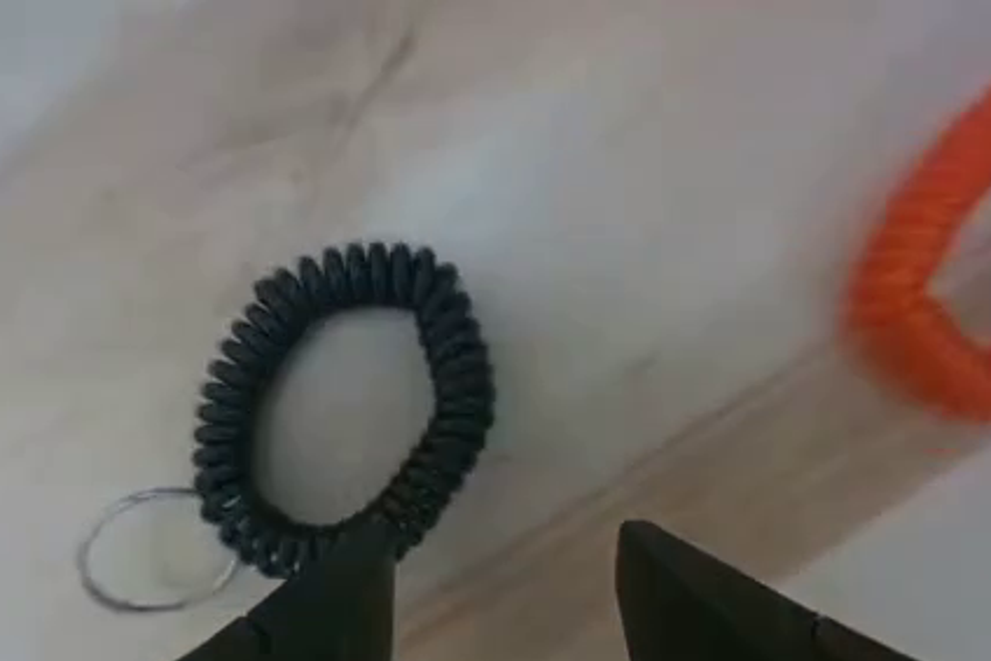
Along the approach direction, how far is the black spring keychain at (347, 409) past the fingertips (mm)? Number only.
17

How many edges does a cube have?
Twelve edges

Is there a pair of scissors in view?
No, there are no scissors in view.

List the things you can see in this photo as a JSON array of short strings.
["black coiled loop", "thin metal ring", "orange coiled object", "black gripper fingers", "pale surface with brownish streaks"]

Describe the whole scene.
A black coiled loop with a thin metal ring attached lies on a pale surface with brownish streaks. Part of a blurry orange coiled object shows at the right edge. Two dark gripper fingers reach in from the bottom.

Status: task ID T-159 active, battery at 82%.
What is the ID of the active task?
The active task ID is T-159.

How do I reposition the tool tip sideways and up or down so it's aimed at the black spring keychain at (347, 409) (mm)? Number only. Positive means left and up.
[25, 17]

